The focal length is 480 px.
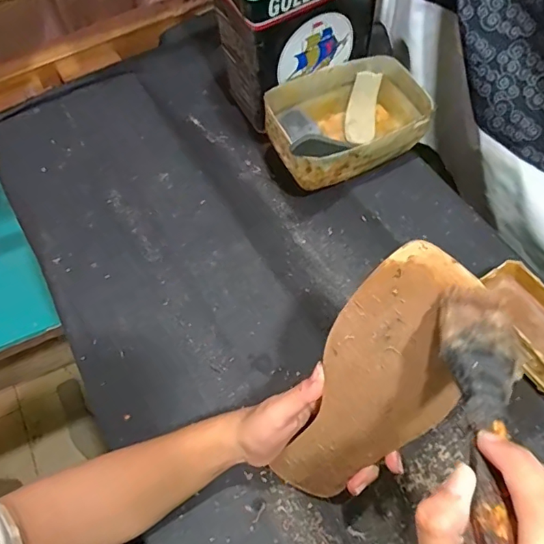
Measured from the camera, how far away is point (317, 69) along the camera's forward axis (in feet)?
1.888

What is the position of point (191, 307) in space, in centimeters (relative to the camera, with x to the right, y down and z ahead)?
(-8.6, 3.9, 51.6)

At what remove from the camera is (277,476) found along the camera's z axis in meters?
0.416

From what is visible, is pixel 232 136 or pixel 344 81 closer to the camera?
pixel 344 81

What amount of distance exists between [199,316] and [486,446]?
0.352 m

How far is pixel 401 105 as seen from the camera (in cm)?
63.0

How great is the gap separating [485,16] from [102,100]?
51.5 centimetres

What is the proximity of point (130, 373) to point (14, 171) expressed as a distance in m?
0.327

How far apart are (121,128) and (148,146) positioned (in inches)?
2.15

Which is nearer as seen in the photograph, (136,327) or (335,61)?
(136,327)

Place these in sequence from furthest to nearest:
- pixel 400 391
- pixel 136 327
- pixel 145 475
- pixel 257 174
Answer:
pixel 257 174 > pixel 136 327 > pixel 145 475 > pixel 400 391

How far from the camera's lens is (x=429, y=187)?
57.0cm

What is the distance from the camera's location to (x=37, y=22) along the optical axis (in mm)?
910

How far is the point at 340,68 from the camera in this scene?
1.928 feet

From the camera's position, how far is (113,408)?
462 millimetres

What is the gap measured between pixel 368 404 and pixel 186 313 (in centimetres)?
24.8

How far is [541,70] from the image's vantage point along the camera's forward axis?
603 millimetres

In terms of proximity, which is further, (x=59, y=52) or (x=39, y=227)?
(x=59, y=52)

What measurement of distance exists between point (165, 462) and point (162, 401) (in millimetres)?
88

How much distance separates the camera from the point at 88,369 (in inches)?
18.94

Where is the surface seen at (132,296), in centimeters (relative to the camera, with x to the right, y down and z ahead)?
(-15.1, 2.7, 52.1)

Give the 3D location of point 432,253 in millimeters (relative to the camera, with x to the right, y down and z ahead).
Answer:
(96, -11, 289)

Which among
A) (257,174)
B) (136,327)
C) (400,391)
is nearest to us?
(400,391)
